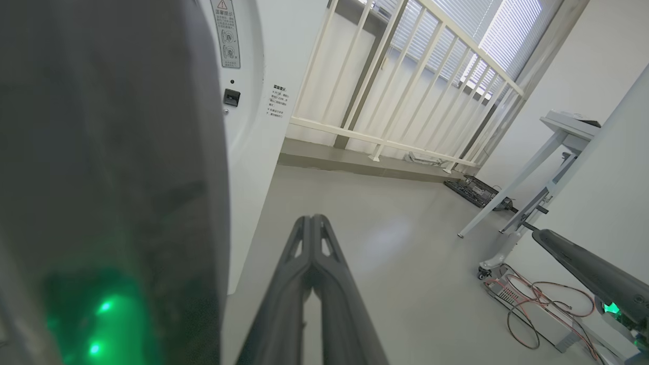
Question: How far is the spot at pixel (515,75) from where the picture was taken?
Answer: I'd estimate 1983 millimeters.

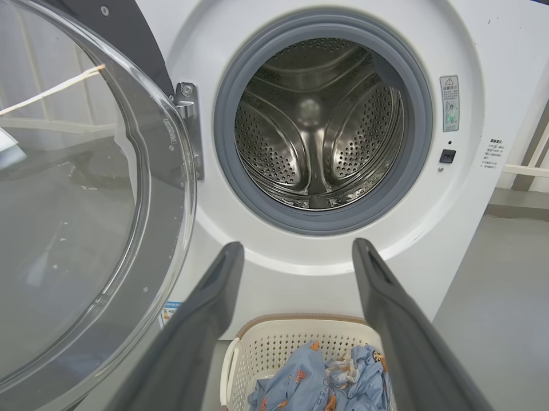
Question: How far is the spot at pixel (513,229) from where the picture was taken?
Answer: I'd estimate 1111 millimeters.

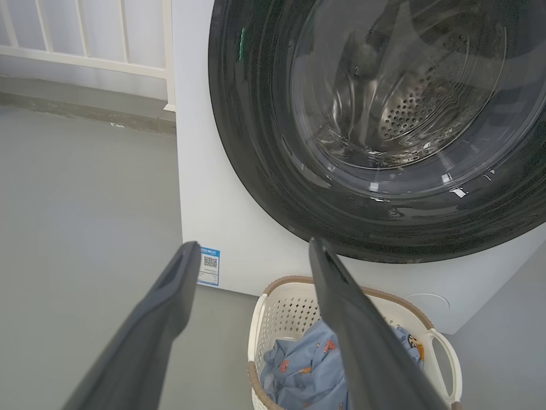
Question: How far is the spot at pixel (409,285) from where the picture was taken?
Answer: I'd estimate 507 millimeters.

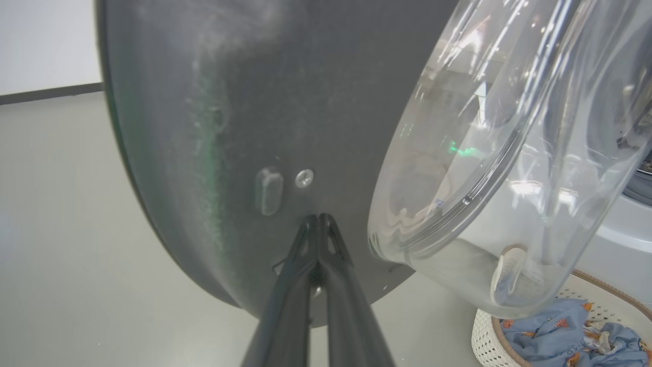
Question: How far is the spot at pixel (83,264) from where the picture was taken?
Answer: I'd estimate 556 millimeters.

